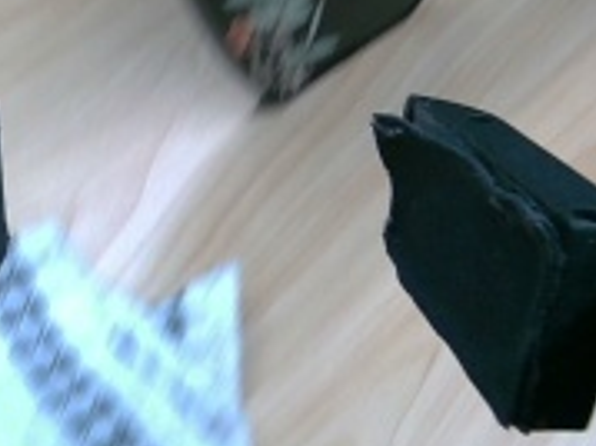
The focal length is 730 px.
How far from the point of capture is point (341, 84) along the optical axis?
33.0 cm

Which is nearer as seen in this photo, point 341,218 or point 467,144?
point 467,144

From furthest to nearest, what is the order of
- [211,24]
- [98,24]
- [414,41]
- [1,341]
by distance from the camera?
[414,41] → [98,24] → [211,24] → [1,341]

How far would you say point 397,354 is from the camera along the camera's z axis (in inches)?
9.94

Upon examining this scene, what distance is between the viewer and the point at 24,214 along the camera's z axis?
25.8cm

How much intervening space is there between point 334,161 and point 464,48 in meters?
0.104

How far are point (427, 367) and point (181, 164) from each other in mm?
117

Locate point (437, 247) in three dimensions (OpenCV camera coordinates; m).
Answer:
(0.017, 0.003, 0.097)

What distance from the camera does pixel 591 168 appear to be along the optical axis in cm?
32.3

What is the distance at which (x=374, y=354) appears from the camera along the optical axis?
0.251 m

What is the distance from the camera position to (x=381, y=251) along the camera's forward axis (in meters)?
0.277

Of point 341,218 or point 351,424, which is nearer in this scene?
point 351,424

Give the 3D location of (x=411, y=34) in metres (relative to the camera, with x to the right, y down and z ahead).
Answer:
(0.053, -0.091, 0.361)

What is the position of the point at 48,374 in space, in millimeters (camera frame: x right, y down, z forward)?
(-67, 41, 189)

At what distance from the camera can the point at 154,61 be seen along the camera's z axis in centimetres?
32.1

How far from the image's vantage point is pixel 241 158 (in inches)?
11.56

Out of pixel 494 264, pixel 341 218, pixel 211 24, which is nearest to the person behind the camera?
pixel 494 264

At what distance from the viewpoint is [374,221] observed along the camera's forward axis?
28.6cm

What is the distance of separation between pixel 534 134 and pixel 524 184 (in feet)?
0.847

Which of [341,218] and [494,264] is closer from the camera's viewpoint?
[494,264]

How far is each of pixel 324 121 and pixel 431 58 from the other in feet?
0.235

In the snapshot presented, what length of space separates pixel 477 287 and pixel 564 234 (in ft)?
0.046

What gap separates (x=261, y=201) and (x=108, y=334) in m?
0.094
